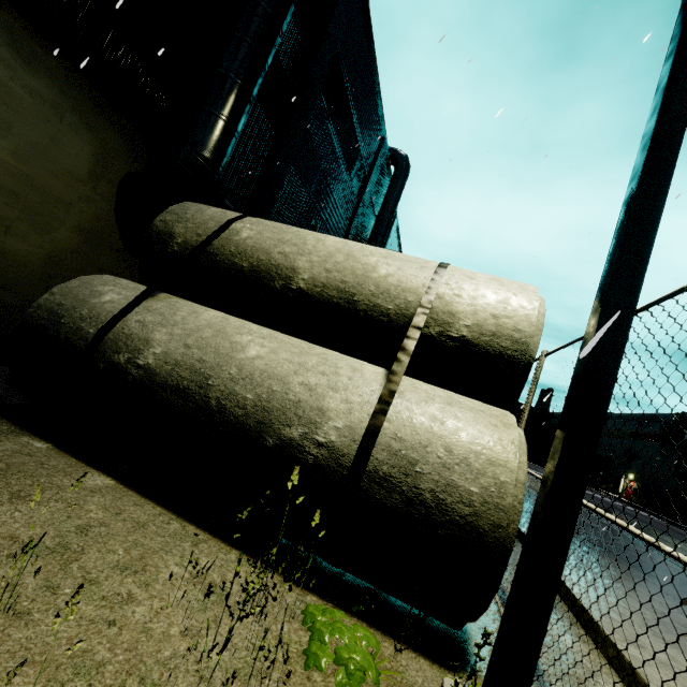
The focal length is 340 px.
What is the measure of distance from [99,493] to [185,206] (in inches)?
168

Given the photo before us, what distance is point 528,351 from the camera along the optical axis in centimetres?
374

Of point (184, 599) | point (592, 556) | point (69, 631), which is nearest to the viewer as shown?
point (69, 631)

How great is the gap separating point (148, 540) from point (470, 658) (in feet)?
8.80

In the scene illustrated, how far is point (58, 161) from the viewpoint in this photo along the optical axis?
18.6 ft

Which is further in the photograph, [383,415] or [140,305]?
[140,305]

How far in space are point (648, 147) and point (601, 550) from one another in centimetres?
887

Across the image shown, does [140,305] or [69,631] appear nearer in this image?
[69,631]

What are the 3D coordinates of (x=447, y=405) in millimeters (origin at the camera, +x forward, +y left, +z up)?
(3238, -977, -582)

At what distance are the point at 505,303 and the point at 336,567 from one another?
3246mm

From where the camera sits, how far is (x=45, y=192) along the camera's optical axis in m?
5.64

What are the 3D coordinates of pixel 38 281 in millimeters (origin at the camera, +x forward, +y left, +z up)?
(5930, 5272, 1065)

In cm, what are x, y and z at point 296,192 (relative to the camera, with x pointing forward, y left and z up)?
(1270, 173, 557)

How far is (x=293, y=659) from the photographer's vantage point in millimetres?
2088

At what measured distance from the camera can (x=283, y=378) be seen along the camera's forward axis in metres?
3.33

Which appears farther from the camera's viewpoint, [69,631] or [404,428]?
[404,428]

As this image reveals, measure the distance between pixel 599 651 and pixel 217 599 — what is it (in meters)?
4.11

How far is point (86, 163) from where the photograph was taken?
605 centimetres

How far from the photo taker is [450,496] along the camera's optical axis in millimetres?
2680

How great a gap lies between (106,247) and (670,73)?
828cm

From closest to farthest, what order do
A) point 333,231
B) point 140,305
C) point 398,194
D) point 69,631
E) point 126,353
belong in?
point 69,631 → point 126,353 → point 140,305 → point 333,231 → point 398,194

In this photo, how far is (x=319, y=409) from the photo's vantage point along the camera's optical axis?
3121mm

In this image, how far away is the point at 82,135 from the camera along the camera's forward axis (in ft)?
19.2
